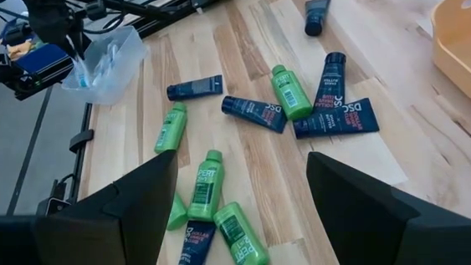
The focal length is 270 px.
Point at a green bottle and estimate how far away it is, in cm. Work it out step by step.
Location: (289, 93)
Opposite edges: (277, 98), (300, 85)
Span in the image = sqrt((300 - 277)**2 + (98 - 85)**2) = 26 px
Physical span ~ 3.9 cm
Depth = focal length * physical span / span in the image = 270 * 3.9 / 26 = 40.5 cm
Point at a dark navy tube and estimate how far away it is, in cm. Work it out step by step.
Location: (263, 114)
Opposite edges: (224, 99), (286, 121)
Span in the image = sqrt((286 - 224)**2 + (121 - 99)**2) = 66 px
Physical span ~ 10.4 cm
Depth = focal length * physical span / span in the image = 270 * 10.4 / 66 = 42.5 cm
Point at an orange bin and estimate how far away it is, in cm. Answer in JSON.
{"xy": [457, 19], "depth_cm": 33.4}
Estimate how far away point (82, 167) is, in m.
0.531
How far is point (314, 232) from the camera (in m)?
0.312
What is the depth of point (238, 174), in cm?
39.1
